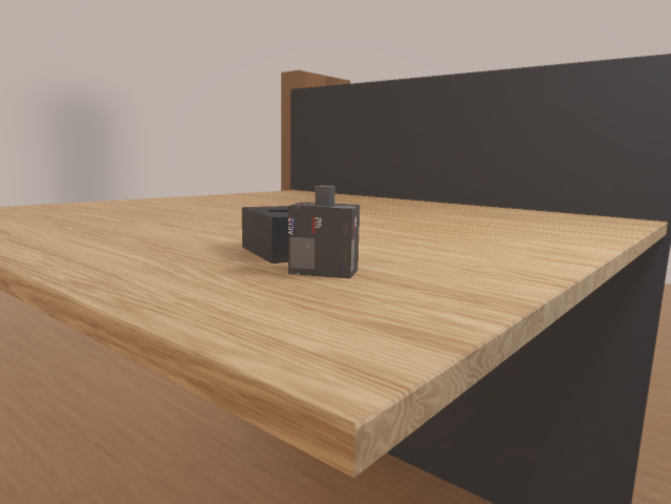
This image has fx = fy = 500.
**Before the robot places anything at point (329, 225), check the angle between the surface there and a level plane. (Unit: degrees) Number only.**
90

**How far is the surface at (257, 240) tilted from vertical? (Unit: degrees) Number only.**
0

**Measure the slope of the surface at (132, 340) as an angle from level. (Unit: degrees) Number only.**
90

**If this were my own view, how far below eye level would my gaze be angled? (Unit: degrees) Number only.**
11

